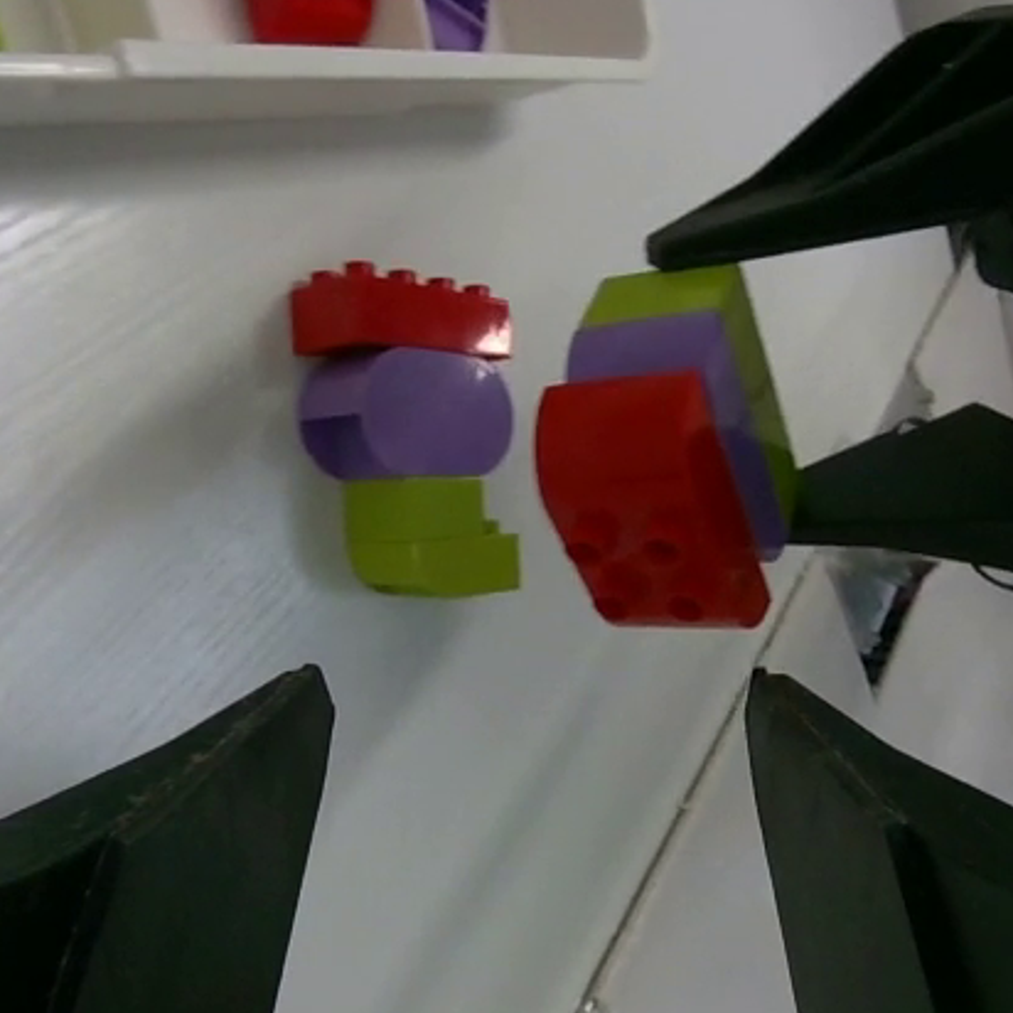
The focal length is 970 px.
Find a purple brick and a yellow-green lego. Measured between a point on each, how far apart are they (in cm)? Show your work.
Purple brick: at (402, 411), depth ≈ 28.1 cm
Yellow-green lego: at (473, 566), depth ≈ 30.4 cm
Gap across the image ≈ 4.9 cm
Depth gap = 30.4 - 28.1 = 2.3 cm
Straight-line distance = √(gap across the image² + depth gap²) = √(4.9² + 2.3²) = 5.4 cm
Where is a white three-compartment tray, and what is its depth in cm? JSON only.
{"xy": [559, 33], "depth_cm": 33.5}
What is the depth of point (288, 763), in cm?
13.3
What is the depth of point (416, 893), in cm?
33.0
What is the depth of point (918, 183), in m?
0.173
